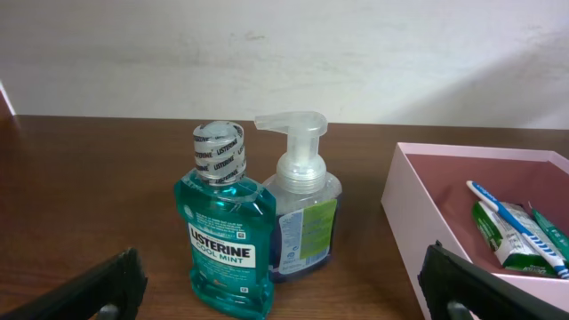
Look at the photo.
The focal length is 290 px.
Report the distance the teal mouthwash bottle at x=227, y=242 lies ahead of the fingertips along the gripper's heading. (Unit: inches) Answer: 3.3 in
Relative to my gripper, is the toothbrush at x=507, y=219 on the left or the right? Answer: Right
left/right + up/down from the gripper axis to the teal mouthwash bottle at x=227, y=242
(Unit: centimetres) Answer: 4.0 cm to the left, 6.7 cm down
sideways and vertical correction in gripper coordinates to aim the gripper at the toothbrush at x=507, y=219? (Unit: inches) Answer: 10.0 in to the right, 5.1 in down
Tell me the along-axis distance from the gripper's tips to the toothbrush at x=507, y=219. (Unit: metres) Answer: 0.193 m
